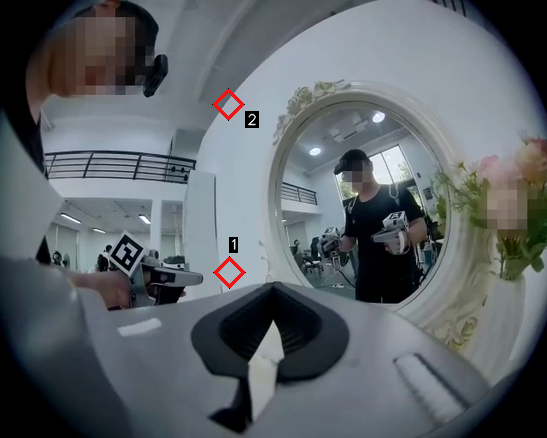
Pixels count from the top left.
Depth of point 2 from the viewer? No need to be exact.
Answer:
120 centimeters from the camera.
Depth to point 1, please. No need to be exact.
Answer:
85 centimeters.
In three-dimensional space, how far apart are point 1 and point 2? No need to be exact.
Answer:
Looks like 179 centimeters.
